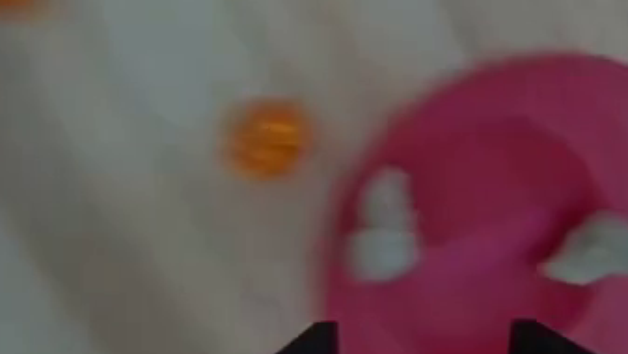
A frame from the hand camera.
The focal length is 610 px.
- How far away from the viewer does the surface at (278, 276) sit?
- about 191 millimetres
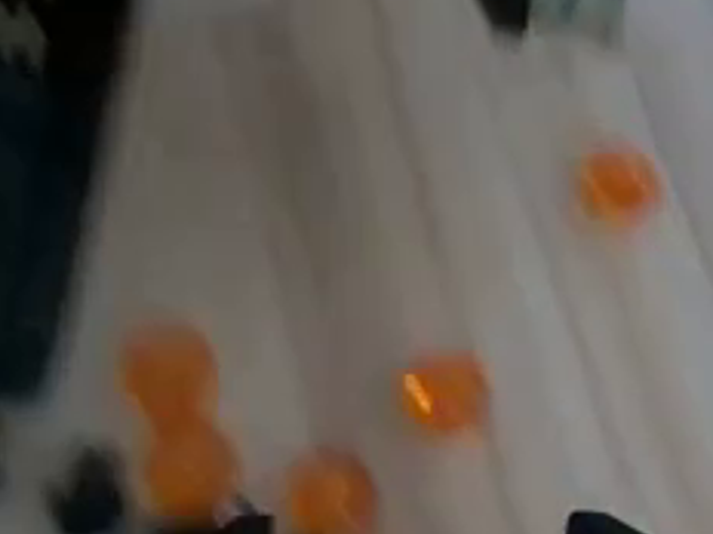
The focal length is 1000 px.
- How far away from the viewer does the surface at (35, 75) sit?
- about 255 millimetres
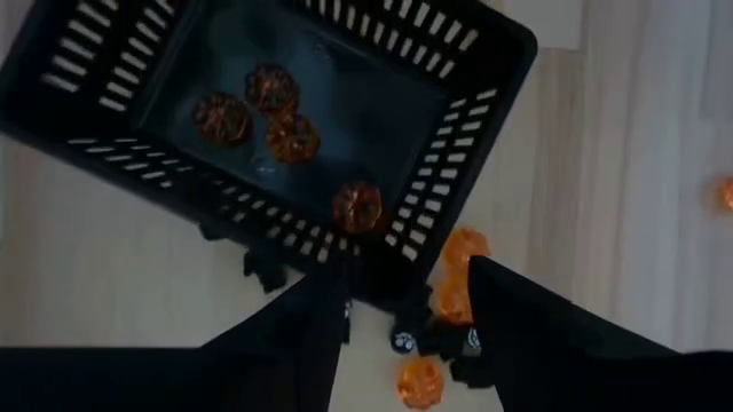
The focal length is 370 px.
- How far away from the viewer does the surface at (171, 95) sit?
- about 171 millimetres
